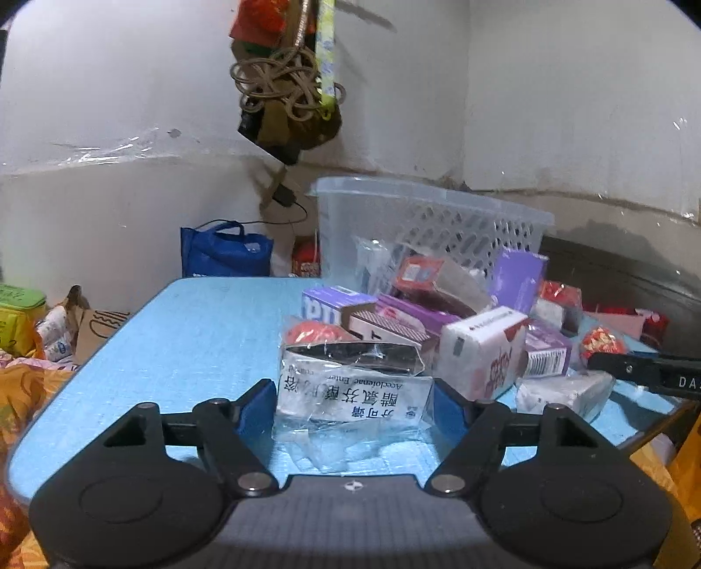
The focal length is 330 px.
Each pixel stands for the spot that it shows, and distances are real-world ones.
The estimated distance from the spot at (618, 339) to the spot at (489, 434) is 22 cm.
The translucent plastic basket at (429, 228) sits 30 cm from the camera.
Between the blue table at (197, 341) and the spot at (489, 434), the one more in the foreground is the spot at (489, 434).
Of the spot at (544, 85) and the spot at (314, 131), the one with the larger depth is the spot at (544, 85).
